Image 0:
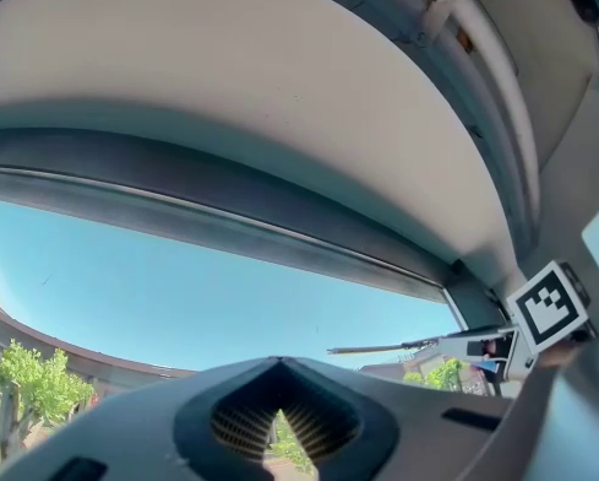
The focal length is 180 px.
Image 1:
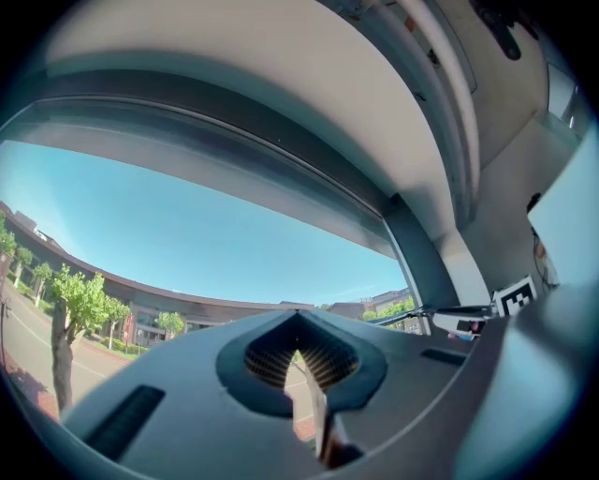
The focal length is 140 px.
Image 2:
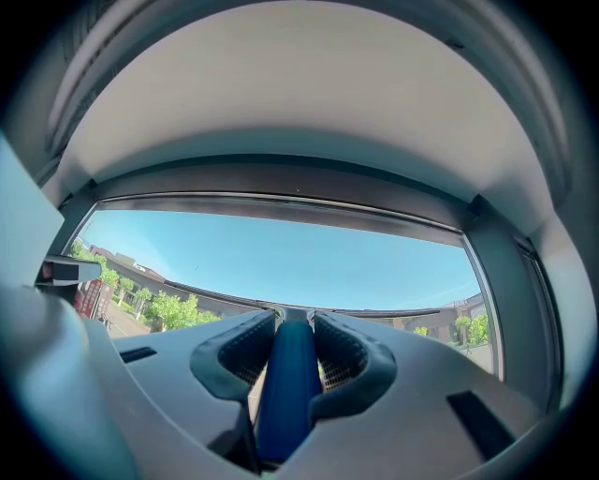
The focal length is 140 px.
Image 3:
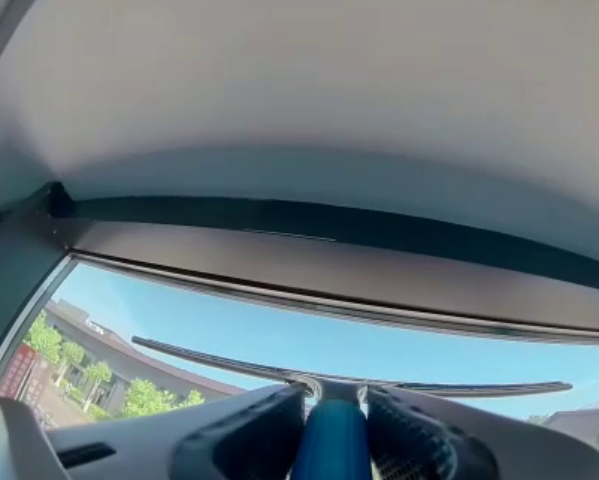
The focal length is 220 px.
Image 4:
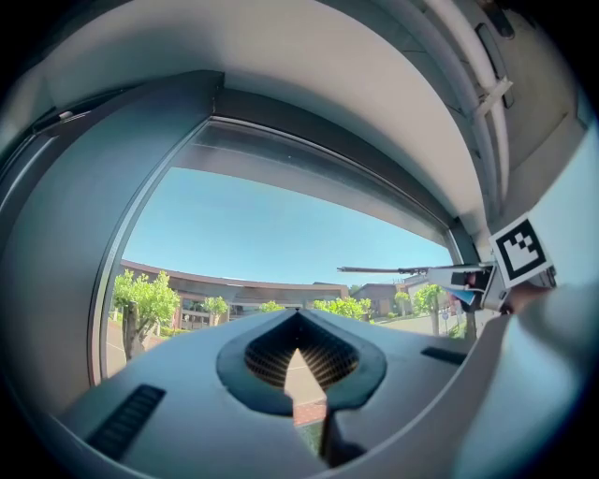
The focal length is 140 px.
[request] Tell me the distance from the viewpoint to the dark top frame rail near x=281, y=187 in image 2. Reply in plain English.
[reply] 29.3 cm.
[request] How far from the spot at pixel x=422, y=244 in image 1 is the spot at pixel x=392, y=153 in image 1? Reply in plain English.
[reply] Estimated: 35.3 cm.
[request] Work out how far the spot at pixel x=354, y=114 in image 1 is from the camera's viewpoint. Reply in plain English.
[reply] Maybe 30.0 cm.
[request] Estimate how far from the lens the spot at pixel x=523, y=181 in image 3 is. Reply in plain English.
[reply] The camera is 13.5 cm from the spot at pixel x=523, y=181 in image 3.
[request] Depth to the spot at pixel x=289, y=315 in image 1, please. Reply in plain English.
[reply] About 9.2 cm.
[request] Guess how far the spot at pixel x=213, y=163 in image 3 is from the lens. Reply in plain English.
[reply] Roughly 22.2 cm from the viewpoint.
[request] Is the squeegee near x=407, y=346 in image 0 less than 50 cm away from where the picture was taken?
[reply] Yes.
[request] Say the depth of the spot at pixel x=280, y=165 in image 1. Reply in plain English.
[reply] It's roughly 37.8 cm from the lens.
